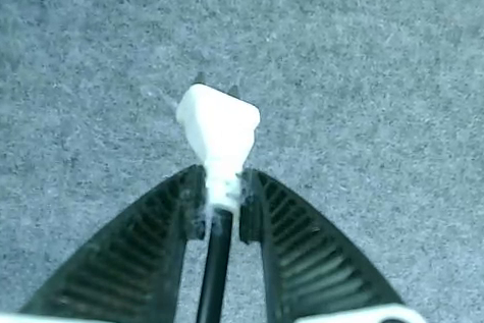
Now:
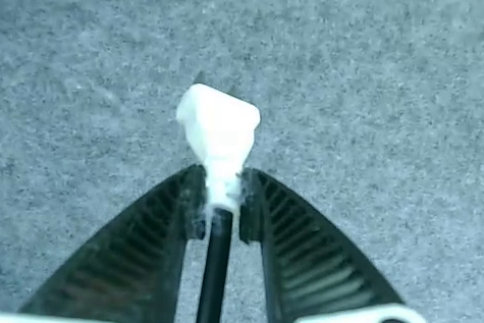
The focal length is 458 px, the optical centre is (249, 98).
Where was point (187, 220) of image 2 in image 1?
on the gripper
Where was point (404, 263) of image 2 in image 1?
[417, 283]
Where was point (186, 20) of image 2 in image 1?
[250, 46]
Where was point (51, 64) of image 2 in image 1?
[127, 72]
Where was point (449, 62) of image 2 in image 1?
[470, 104]
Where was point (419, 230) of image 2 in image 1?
[433, 254]
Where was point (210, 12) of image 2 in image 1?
[271, 41]
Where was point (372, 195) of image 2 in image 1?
[394, 217]
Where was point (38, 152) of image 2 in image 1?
[101, 149]
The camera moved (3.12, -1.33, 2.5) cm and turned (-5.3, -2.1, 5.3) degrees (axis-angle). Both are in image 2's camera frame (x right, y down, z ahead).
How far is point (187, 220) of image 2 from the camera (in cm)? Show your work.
Same point in image 1: it moves with the camera, so can't triangulate
Estimated depth ≈ 11.5 cm
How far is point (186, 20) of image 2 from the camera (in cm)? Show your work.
Same point in image 1: (250, 46)
Lens distortion: small
With the camera's turn undone = (250, 46) rotated by (5.3, 2.1, -5.3) degrees = (260, 2)
Parallax in x = 260 − 186 = 74 px
Pixels from centre = 260 − 249 = 11 px
Depth = (focal length × move right − pixels from centre × move ahead) / parallax = (458 × 3.12 − 11 × 2.5) / 74 = (1428.96 − 27.5) / 74 = 1401.46 / 74 = 18.9 cm
